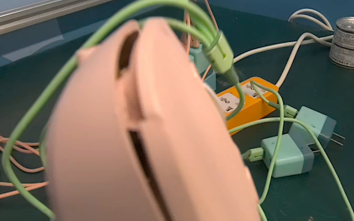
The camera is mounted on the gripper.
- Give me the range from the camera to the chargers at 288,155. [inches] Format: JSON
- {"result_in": 11.9}
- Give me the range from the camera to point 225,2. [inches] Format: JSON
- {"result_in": 31.8}
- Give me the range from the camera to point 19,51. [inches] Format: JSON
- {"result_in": 22.7}
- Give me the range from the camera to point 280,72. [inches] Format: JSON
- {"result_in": 18.7}
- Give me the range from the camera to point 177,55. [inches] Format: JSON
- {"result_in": 2.7}
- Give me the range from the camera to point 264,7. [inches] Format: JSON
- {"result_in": 29.3}
